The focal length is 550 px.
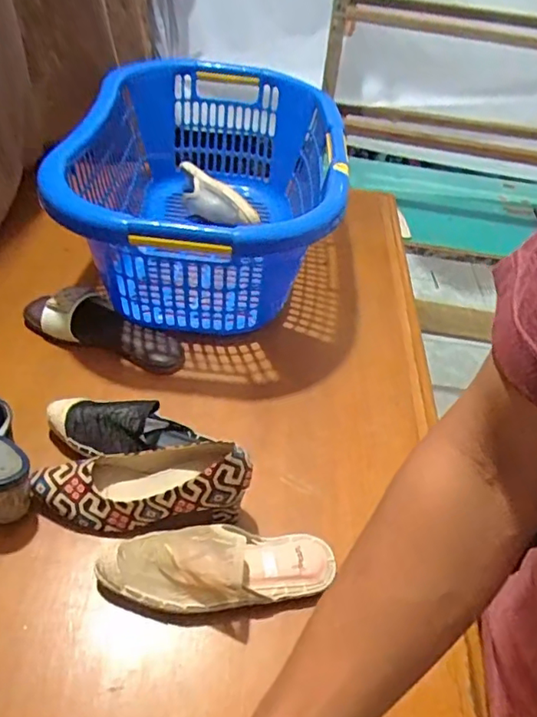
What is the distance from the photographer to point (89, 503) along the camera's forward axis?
590 millimetres

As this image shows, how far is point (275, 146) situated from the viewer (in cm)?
110.5

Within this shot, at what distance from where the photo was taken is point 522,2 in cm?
125.3

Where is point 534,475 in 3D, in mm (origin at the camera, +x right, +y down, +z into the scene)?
(145, 64, 302)

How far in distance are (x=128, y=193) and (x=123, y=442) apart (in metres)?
0.489

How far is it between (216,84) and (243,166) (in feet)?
0.524

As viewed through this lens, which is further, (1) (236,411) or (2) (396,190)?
(2) (396,190)

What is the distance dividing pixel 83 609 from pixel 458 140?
1306 mm

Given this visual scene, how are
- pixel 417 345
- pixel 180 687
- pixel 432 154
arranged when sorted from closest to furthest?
pixel 180 687, pixel 417 345, pixel 432 154

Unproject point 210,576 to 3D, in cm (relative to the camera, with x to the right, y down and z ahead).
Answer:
(-5.8, 21.7, 55.2)

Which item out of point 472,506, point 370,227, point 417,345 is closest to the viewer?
point 472,506

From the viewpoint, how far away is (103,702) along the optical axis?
50.2 centimetres

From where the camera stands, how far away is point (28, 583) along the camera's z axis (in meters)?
0.558

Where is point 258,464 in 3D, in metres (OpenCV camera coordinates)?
(-0.013, 0.133, 0.691)

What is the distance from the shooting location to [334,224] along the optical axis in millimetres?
715

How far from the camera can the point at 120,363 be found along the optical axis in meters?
0.779

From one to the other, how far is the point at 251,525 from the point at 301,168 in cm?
69.0

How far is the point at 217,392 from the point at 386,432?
0.235 meters

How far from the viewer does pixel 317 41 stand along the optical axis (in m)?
1.483

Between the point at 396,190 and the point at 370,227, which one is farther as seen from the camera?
the point at 396,190

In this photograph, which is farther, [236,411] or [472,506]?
[236,411]

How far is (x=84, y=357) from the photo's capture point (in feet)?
2.564

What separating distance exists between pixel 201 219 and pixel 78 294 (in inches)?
13.43
